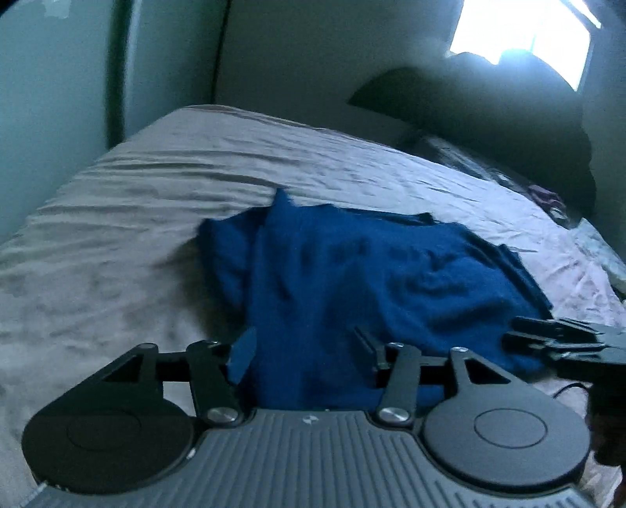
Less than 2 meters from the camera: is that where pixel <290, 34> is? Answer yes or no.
Yes
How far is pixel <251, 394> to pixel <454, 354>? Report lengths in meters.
0.125
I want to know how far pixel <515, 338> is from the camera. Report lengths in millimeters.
237
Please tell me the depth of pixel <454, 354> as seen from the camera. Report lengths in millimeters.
87
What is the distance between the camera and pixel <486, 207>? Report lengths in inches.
23.4
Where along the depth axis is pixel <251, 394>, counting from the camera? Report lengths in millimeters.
163
